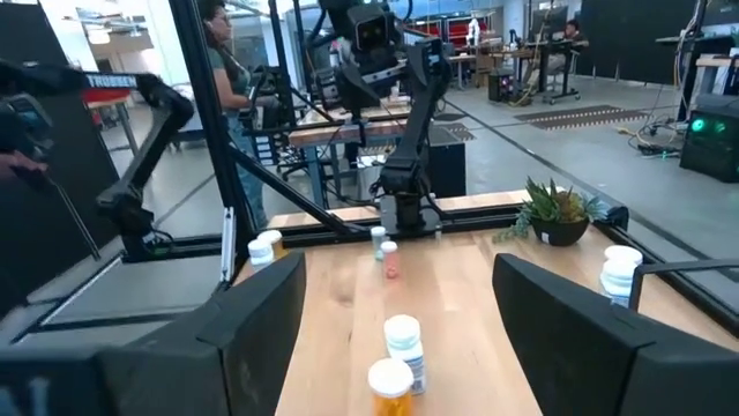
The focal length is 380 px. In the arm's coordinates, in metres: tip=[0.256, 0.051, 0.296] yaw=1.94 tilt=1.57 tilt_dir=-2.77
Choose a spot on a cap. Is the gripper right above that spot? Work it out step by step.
Cap: pixel (390, 374)
Where the gripper would land: below the image
Gap right in the image ≈ -0.021 m
Gap up in the image ≈ 0.203 m
Image right, in the arm's axes = (cos(yaw), sin(yaw)) = (cos(1.94), sin(1.94)) = (-0.361, 0.933)
Image up, in the arm's axes = (-sin(yaw), cos(yaw)) = (-0.933, -0.361)
Move = gap right * image right + gap up * image up = -0.021 * (-0.361, 0.933) + 0.203 * (-0.933, -0.361) = (-0.182, -0.093) m
Target = tip + move = (0.256, 0.051) + (-0.182, -0.093) = (0.074, -0.042) m
Length of the move = sqrt((-0.182)^2 + (-0.093)^2) = 0.204 m
Lined up (within 0.02 m)? 0.204 >= 0.02, so no
